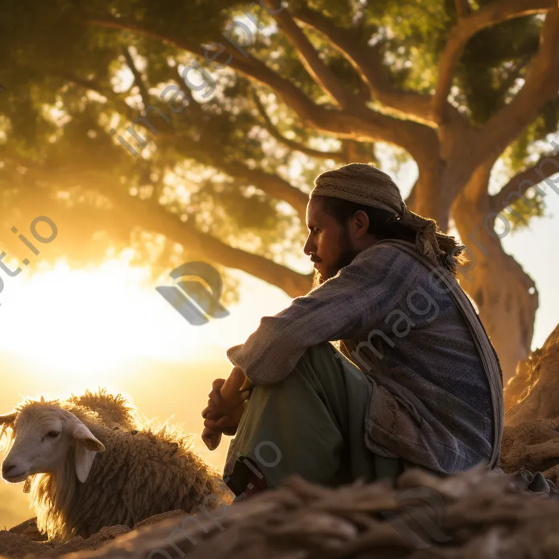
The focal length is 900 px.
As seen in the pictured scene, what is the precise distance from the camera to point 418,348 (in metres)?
3.50

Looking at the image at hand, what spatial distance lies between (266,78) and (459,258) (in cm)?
873

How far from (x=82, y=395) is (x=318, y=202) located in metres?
2.84

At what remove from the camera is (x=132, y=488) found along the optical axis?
4.88 m

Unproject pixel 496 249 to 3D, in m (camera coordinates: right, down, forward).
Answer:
(3.08, -0.43, 12.74)

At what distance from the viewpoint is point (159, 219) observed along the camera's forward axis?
559 inches

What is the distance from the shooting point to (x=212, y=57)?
12428mm

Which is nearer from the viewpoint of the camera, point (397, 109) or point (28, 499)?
point (28, 499)

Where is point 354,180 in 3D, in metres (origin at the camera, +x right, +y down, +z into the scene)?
(0.31, -0.41, 3.69)

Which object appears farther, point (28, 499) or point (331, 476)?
point (28, 499)

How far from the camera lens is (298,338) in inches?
122

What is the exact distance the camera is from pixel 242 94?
15.0 metres

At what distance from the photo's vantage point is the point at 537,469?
490 cm

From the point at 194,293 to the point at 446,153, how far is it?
18.1 ft

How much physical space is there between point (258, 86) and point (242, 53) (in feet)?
8.25

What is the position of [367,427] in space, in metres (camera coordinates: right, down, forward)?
(0.31, 0.53, 3.22)

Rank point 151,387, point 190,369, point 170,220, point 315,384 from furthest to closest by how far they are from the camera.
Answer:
point 190,369, point 151,387, point 170,220, point 315,384

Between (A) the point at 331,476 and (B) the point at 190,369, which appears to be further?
(B) the point at 190,369

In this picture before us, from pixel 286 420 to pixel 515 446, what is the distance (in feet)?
8.49

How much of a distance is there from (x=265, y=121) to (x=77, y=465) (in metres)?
10.8

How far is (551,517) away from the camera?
1.84 meters

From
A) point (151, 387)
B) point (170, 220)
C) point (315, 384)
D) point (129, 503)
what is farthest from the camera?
point (151, 387)

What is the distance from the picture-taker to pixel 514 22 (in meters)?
13.3
